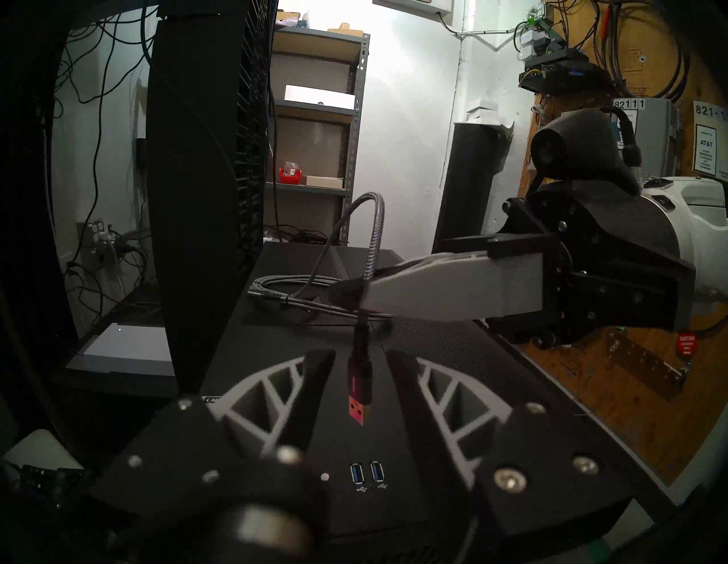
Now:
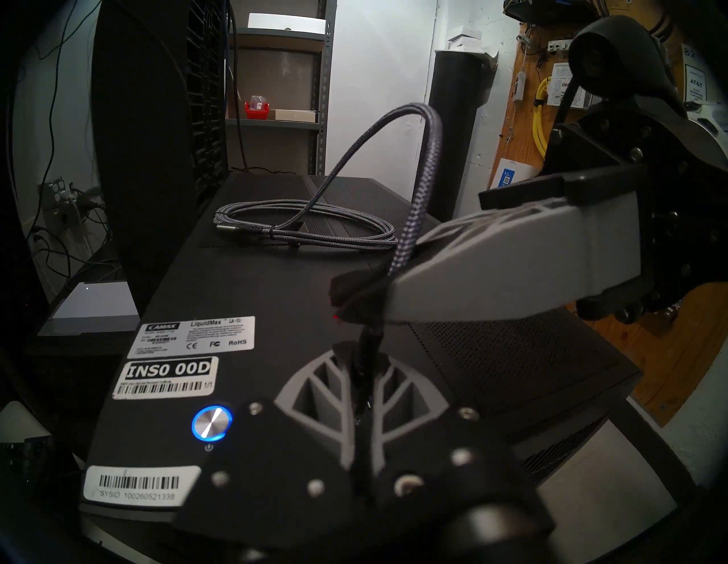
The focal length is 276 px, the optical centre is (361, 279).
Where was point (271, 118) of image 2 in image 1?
[302, 183]
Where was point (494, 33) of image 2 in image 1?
[510, 104]
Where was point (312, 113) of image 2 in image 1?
[339, 180]
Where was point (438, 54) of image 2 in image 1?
[457, 125]
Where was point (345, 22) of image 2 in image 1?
[373, 95]
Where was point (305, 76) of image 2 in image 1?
[334, 145]
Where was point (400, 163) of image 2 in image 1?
[420, 225]
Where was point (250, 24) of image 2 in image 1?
[287, 97]
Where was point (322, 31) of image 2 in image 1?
[351, 106]
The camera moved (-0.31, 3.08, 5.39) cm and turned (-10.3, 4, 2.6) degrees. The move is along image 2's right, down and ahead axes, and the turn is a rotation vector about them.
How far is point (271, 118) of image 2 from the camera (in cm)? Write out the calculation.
In image 1: (302, 183)
Lens distortion: too large to triangulate
Depth ≈ 120.7 cm
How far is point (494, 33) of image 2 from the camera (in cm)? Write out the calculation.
In image 1: (510, 104)
Lens distortion: too large to triangulate
Depth ≈ 121.0 cm
